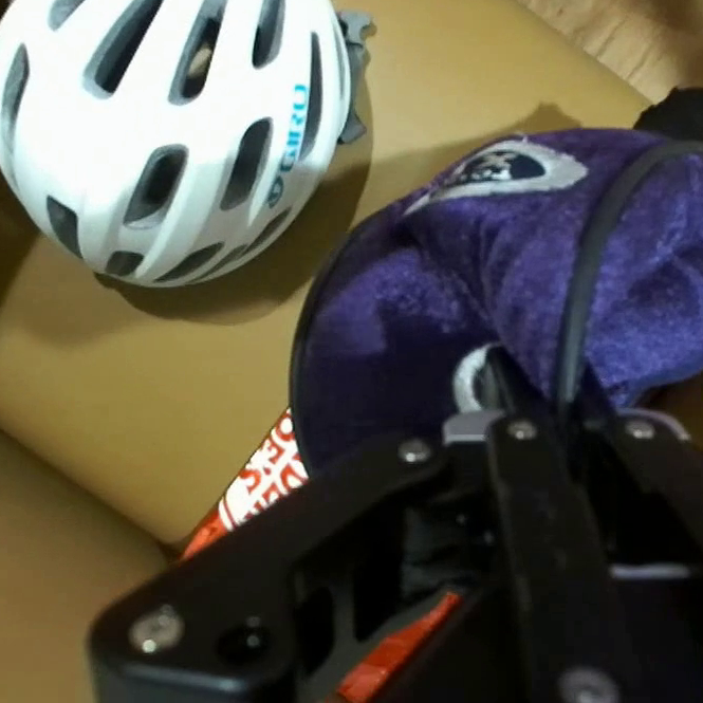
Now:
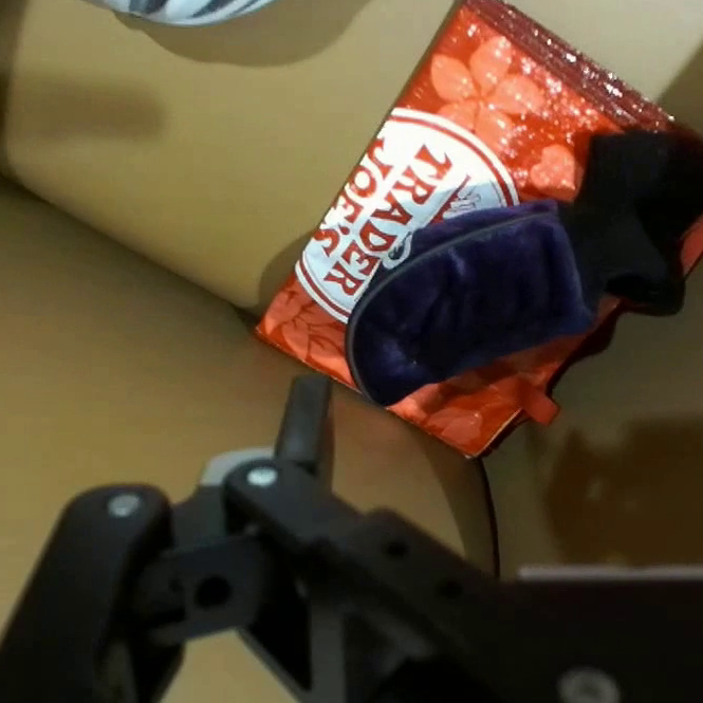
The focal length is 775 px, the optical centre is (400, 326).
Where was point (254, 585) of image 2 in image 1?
on the gripper
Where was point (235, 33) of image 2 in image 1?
[194, 296]
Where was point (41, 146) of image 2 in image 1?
[10, 383]
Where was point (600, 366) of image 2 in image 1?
hidden
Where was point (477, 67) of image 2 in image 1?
hidden
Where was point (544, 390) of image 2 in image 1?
hidden
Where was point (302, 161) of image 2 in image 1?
[239, 408]
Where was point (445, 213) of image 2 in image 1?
hidden
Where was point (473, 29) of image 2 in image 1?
hidden
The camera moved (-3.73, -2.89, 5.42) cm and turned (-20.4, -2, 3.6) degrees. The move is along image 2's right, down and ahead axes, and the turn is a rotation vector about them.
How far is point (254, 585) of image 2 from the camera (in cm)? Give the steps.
In image 1: it moves with the camera, so can't triangulate
Estimated depth ≈ 11.6 cm
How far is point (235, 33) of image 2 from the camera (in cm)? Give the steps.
In image 1: (194, 296)
Lens distortion: small
Without the rotation = (194, 296) rotated by (20.4, 2, -3.6) degrees = (197, 19)
Shift in x = 197 - 235 = -38 px
Pixels from centre = 197 - 400 = -203 px
Depth = (focal length × move right - pixels from centre × move ahead) / shift = (775 × (-3.73) - (-203) × 5.42) / (-38) = (-2890.75 - (-1100.26)) / (-38) = -1790.49 / (-38) = 47.1 cm
